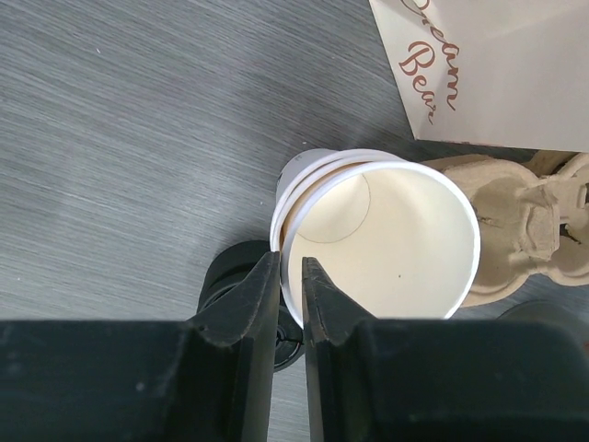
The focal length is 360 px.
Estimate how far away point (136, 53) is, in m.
0.244
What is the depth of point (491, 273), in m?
0.266
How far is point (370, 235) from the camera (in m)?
0.228
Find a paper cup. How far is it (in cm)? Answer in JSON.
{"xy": [387, 225], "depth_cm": 21.2}
